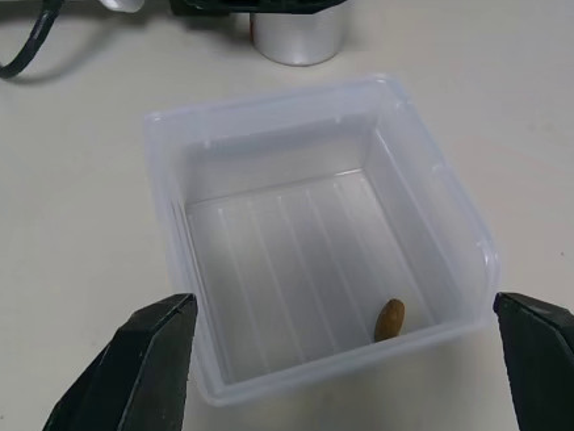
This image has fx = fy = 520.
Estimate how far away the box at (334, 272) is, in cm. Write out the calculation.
True size ≈ 11.4 cm
Endpoints: (292, 93), (358, 369)
Size in the image = √((358 - 292)² + (369 - 93)²) = 284 px
Distance from the camera = focal length × true size / size in the image = 520 × 11.4 / 284 = 20.9 cm
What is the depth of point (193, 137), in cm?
20.5
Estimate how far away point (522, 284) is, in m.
0.21
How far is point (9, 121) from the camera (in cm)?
25.8
